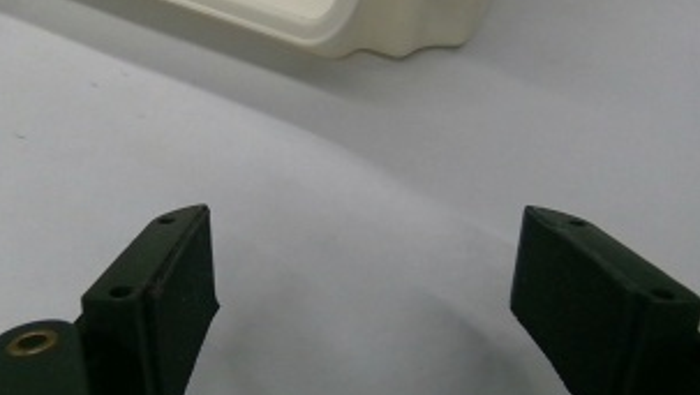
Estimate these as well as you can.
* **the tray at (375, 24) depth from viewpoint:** 15.2 centimeters
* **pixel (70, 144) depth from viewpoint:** 13.8 centimeters
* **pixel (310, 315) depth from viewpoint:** 11.2 centimeters
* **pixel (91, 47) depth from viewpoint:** 16.3 centimeters
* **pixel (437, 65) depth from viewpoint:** 16.5 centimeters
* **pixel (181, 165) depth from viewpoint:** 13.5 centimeters
